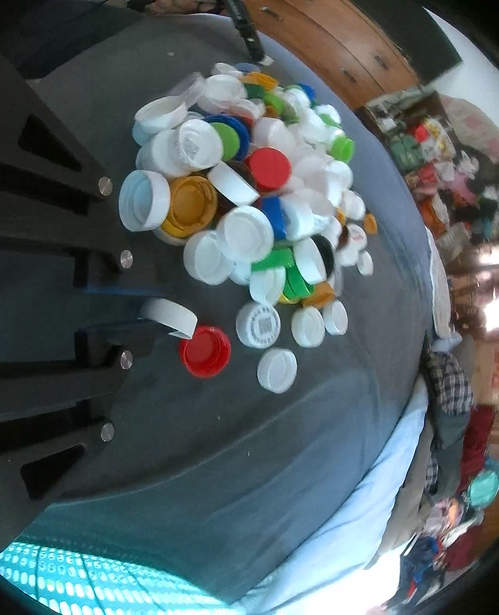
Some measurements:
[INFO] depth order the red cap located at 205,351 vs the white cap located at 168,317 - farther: The red cap.
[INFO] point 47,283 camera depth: 93 mm.
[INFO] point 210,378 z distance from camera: 145 mm.
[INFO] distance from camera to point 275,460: 176 mm.
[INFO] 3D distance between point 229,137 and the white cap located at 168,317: 110 mm.
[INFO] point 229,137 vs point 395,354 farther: Point 395,354.
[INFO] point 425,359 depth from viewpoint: 477 mm.
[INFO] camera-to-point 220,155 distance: 112 mm.
